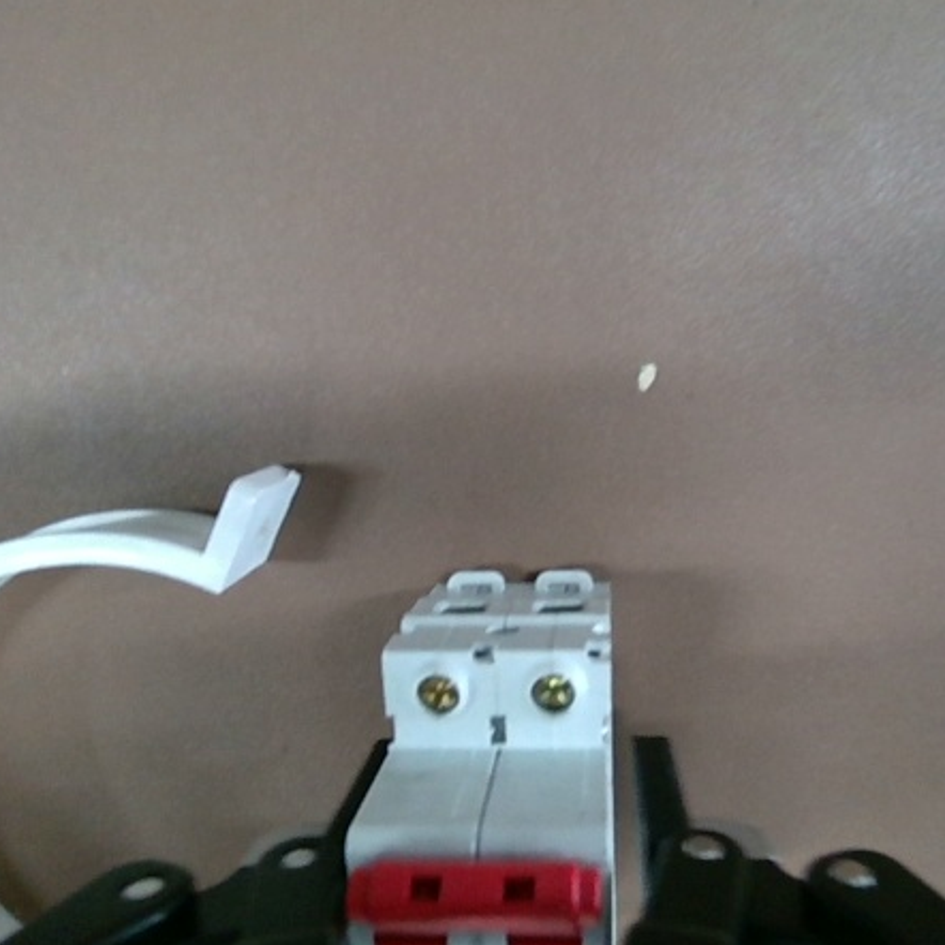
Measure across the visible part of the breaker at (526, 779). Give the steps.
Physical span ≈ 3.5 cm
Edge pixels: (375, 779), (612, 779)
Span in the image = 612 - 375 = 237 px
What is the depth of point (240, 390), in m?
0.17
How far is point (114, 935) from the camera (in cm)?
9.8
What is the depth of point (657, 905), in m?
0.10
